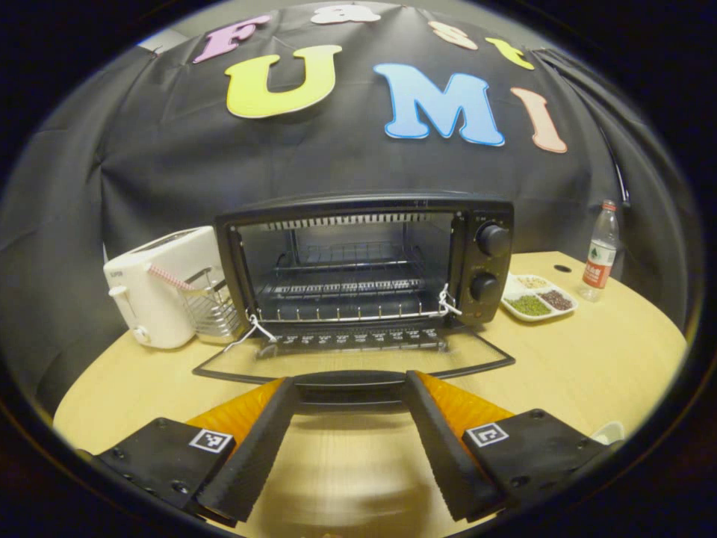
Q: checking depth order, pixel (150, 256) or pixel (284, 406) nearer the camera?
A: Pixel (284, 406)
Q: distance camera pixel (284, 136)
A: Approximately 48.1 centimeters
Q: How far from the camera would you say pixel (210, 211) is?
A: Approximately 53.5 centimeters
Q: Pixel (243, 235) is how far from pixel (500, 392)?
A: Approximately 36.4 centimeters
Q: Relative to the camera, is pixel (500, 392) nearer than pixel (493, 133)? (Y/N)
A: Y
Q: camera to pixel (243, 235) distance pls
A: Approximately 26.2 centimeters
Q: How much distance lies between pixel (150, 256) and pixel (284, 136), point to point?
A: Approximately 44.0 centimeters
